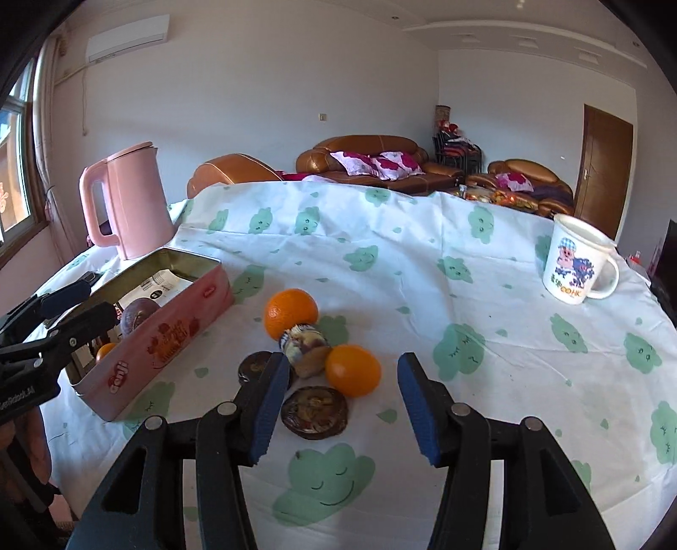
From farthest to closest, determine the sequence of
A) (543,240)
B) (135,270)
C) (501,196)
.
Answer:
(501,196) → (543,240) → (135,270)

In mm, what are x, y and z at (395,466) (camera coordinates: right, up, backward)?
(33, -106, -130)

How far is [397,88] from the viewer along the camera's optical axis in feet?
9.48

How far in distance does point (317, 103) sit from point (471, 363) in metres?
3.12

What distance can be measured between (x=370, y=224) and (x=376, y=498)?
0.37 metres

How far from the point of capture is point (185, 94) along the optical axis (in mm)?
1505

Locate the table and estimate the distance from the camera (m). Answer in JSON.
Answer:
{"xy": [508, 338], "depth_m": 0.209}

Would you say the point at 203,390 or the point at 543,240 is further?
the point at 543,240

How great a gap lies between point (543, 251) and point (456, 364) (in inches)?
11.38

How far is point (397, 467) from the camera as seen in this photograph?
129 millimetres

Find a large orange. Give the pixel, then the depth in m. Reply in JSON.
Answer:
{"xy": [291, 313], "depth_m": 0.198}

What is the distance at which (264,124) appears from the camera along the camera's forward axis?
215.6cm

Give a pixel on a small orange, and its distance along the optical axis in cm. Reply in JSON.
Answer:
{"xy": [353, 370], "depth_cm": 16.4}

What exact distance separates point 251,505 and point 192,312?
0.575 feet

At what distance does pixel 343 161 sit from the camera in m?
2.36

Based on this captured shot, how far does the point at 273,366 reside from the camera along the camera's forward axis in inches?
4.11

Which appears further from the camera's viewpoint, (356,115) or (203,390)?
(356,115)

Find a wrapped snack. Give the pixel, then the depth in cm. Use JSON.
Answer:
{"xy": [305, 342], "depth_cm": 17.8}

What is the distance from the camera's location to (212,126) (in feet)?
6.06

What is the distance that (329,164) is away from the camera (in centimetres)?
239.2

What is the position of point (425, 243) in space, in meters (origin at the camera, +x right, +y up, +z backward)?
(0.126, 0.073, -0.373)

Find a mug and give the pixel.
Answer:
[576,264]
